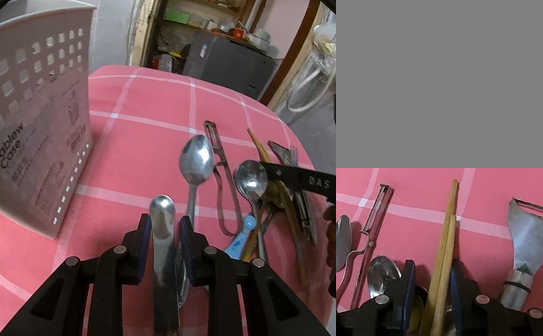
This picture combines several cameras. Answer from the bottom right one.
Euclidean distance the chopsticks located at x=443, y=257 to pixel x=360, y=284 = 0.08 m.
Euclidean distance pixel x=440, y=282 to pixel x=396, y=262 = 0.05 m.
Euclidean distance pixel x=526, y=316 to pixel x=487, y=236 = 0.06 m.
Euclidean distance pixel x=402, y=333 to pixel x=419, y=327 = 0.04 m.
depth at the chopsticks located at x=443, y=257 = 0.12 m.
